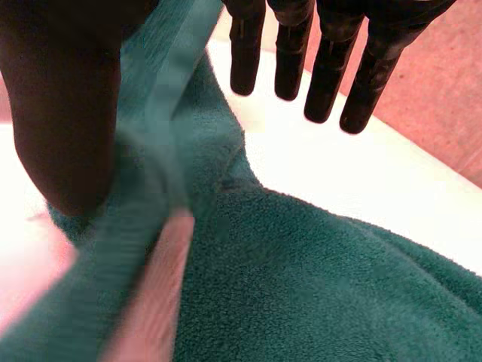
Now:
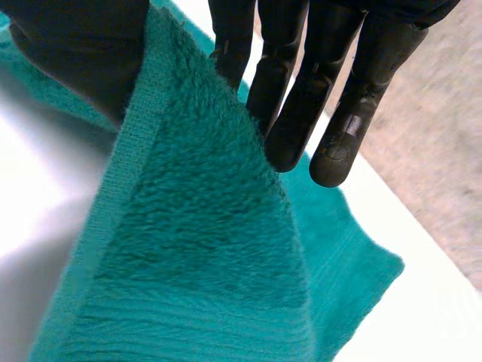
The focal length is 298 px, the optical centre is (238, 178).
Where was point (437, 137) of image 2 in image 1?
out of view
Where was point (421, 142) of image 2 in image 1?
out of view
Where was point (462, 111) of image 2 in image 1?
out of view
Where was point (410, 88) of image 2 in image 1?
out of view
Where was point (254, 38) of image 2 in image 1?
[402, 139]
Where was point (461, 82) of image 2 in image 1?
out of view
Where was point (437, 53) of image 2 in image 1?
out of view
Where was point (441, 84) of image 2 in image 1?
out of view
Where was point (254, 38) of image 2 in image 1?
[402, 140]
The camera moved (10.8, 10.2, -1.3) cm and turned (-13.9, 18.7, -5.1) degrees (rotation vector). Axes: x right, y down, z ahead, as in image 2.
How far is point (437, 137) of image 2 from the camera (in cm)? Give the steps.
Match in image 1: out of view, so can't triangulate
Depth by eye ≈ 55.6 cm
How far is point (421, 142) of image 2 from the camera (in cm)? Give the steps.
Match in image 1: out of view, so can't triangulate
Depth by eye ≈ 57.2 cm
